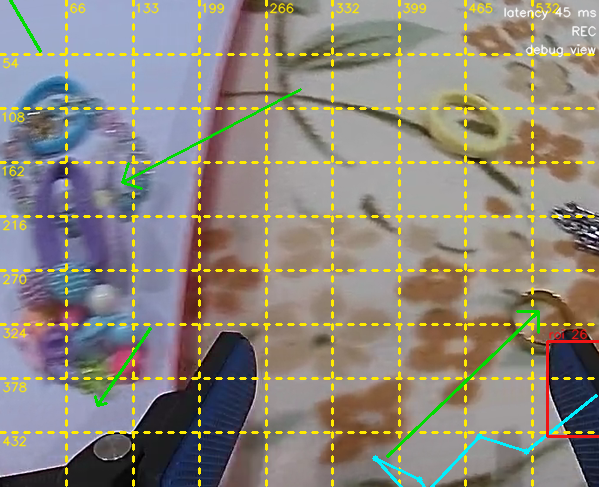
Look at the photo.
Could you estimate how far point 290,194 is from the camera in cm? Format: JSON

{"answer_cm": 20.1}

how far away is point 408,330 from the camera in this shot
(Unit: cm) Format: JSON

{"answer_cm": 17.3}

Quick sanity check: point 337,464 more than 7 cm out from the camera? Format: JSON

{"answer": true}

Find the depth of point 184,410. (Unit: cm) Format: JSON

{"answer_cm": 9.3}

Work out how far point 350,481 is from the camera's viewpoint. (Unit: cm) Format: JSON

{"answer_cm": 14.7}

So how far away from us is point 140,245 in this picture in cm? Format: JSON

{"answer_cm": 19.0}

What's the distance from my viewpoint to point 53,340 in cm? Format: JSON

{"answer_cm": 15.7}

